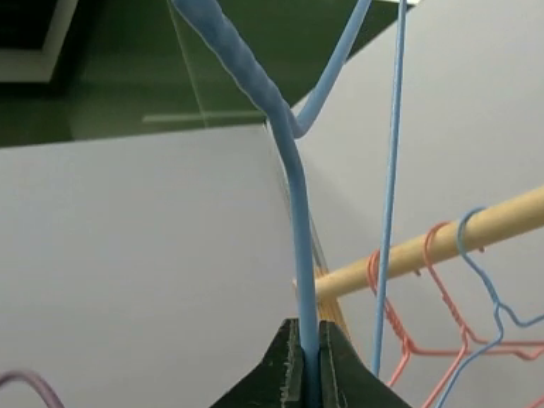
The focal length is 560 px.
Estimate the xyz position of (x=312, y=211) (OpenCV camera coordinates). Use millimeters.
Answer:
(80, 15, 1076)

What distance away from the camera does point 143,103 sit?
9.165 feet

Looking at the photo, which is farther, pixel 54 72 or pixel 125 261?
pixel 54 72

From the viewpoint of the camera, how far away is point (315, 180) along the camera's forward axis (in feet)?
3.478

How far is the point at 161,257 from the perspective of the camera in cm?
95.3

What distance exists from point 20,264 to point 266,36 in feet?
6.020

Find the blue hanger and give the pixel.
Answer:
[301, 220]

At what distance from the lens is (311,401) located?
11.4cm

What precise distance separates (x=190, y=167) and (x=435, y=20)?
48.7 centimetres

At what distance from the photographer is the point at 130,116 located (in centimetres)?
285.2

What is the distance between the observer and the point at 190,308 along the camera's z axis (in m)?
0.946

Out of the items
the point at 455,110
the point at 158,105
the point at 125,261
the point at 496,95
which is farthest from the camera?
the point at 158,105

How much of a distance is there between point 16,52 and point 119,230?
2.273 metres

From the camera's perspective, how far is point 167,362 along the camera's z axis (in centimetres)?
90.0

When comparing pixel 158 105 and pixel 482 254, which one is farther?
pixel 158 105

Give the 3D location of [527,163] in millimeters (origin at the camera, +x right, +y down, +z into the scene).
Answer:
(335, -54, 708)

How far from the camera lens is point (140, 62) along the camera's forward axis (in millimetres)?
2814

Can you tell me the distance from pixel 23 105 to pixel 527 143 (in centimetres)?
256.6
